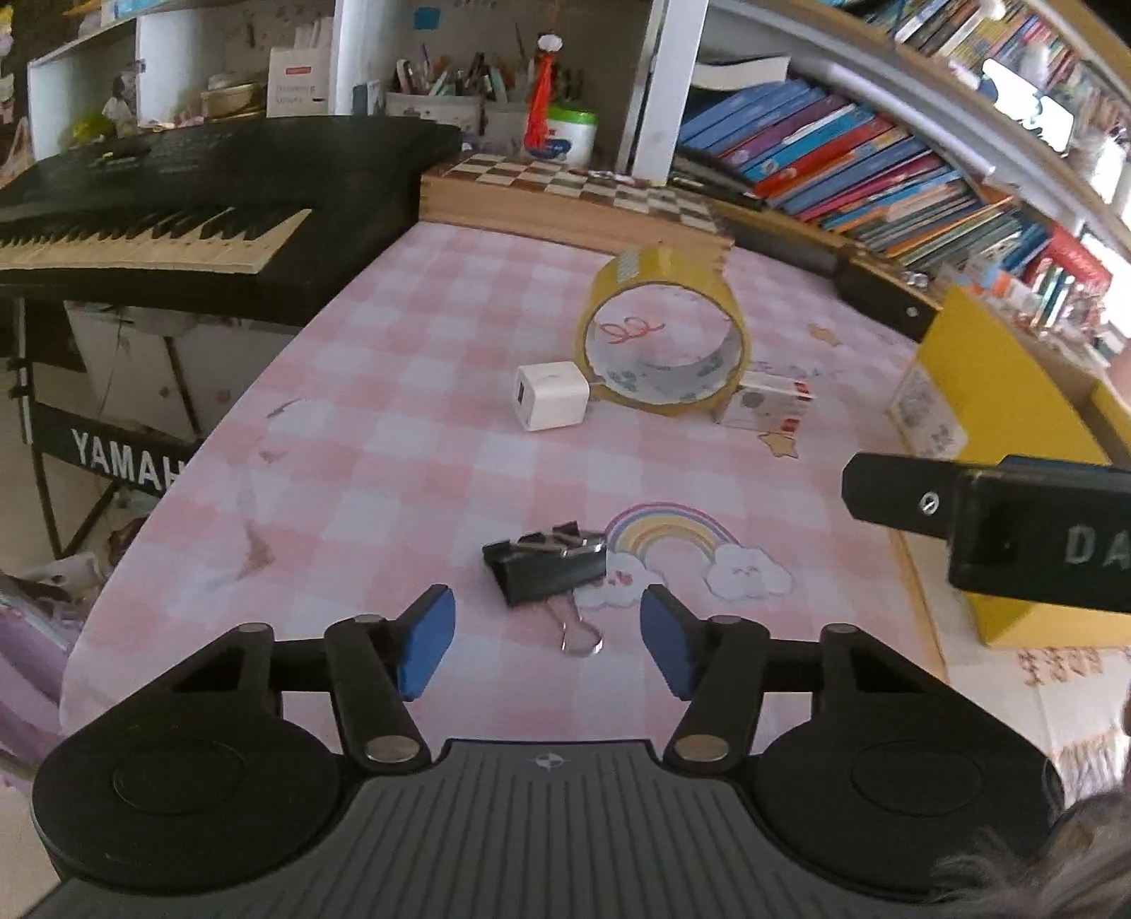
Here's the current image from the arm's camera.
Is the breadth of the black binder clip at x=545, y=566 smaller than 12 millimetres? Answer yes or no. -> No
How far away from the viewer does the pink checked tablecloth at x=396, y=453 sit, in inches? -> 9.4 inches
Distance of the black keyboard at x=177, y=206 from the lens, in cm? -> 39.9 centimetres
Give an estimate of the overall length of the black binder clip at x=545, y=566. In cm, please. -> 4.3 centimetres
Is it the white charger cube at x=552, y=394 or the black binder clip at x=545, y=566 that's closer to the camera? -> The black binder clip
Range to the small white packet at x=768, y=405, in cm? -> 28.3 centimetres
